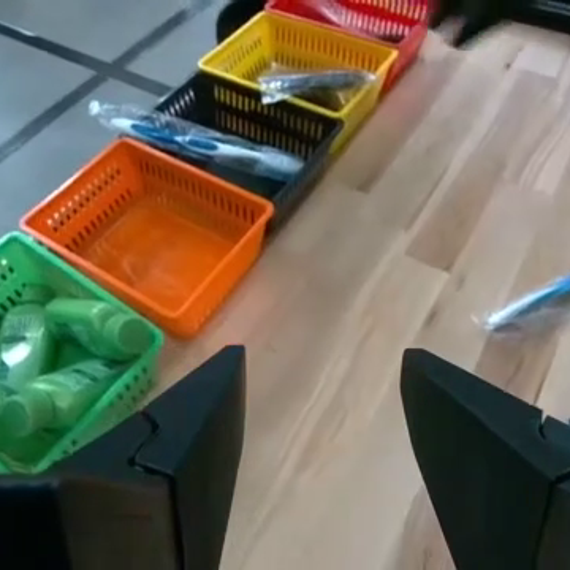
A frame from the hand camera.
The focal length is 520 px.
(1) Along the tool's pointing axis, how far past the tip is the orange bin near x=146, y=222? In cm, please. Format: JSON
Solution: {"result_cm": 33.0}
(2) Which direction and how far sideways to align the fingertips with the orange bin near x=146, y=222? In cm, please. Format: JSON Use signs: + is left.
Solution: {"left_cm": 12.3}
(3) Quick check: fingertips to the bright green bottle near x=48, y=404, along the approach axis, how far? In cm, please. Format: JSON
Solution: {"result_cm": 13.7}
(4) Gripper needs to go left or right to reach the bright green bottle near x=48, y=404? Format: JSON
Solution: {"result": "left"}
